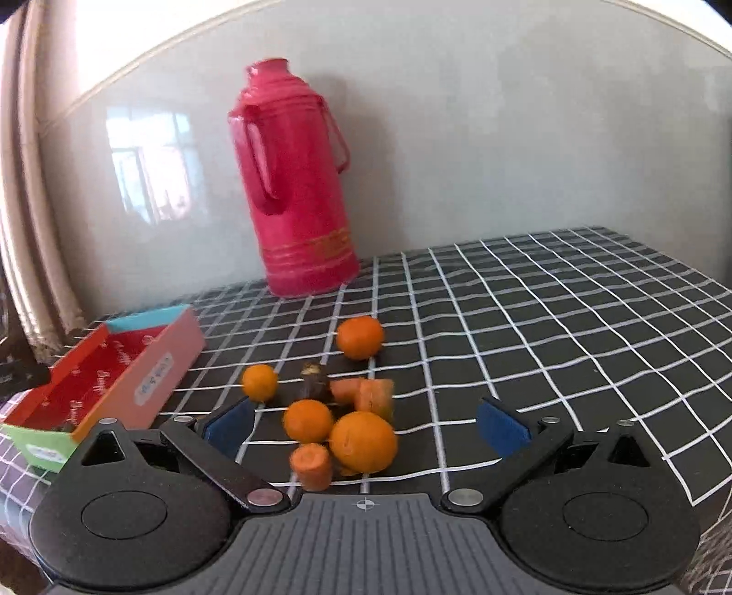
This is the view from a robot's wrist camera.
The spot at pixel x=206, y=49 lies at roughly 0.446 meters from the camera.
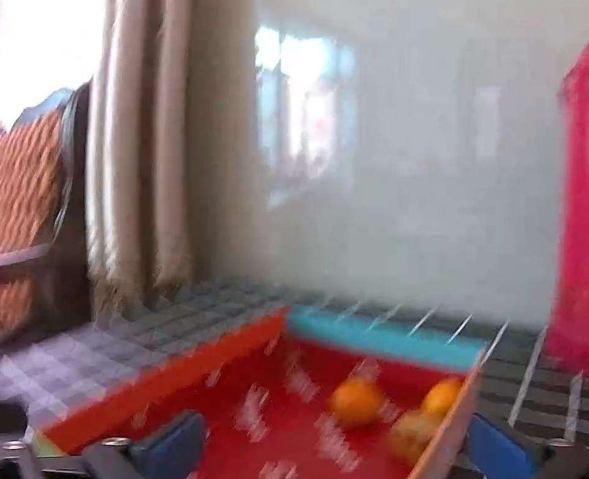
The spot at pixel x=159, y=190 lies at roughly 0.708 meters from the camera.
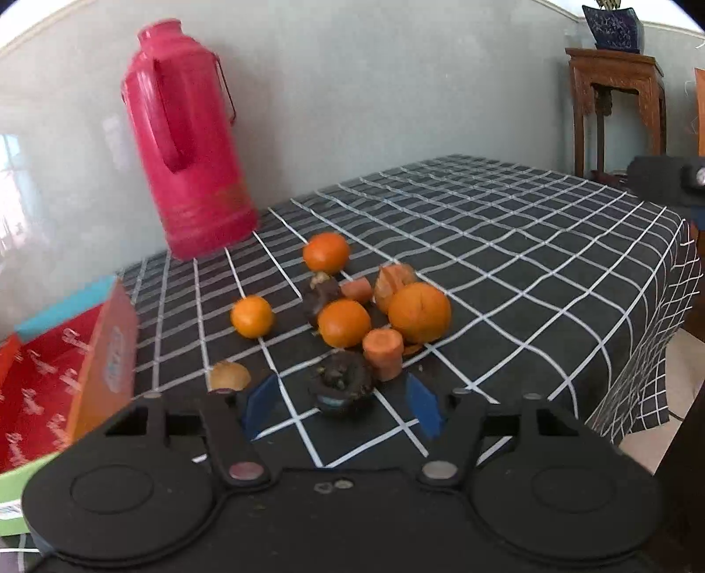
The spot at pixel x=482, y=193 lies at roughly 0.428 meters from the camera.
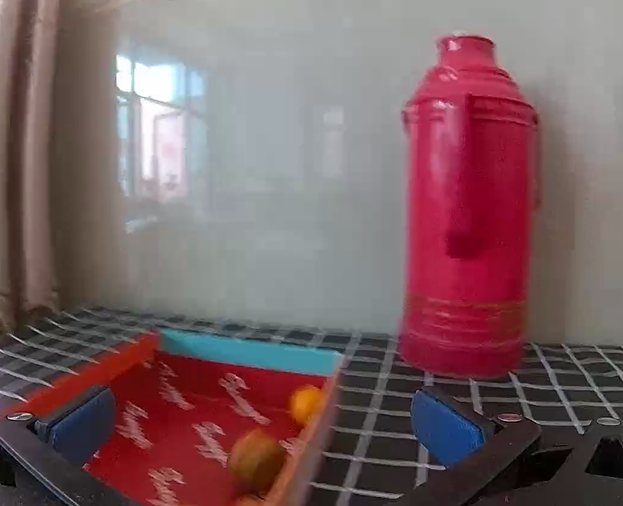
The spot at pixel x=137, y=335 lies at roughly 0.537 meters from the camera.
